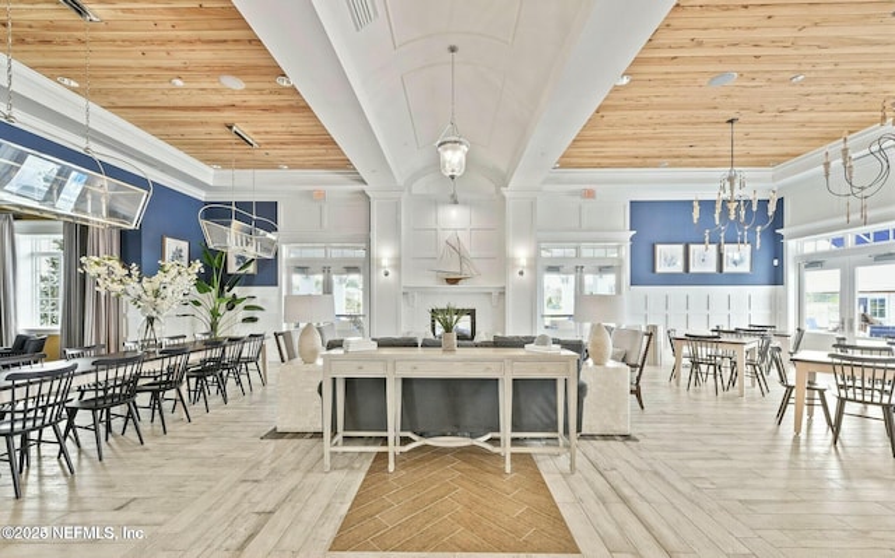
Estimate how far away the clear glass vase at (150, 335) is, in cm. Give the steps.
Opposite edges: (150, 315), (150, 350)
Real span ≈ 38.0 cm
Apparent span = 350 − 315 = 35 px
Focal length ≈ 430 px
Depth = focal length × real span ÷ apparent span = 430 × 38.0 ÷ 35 = 466.9 cm
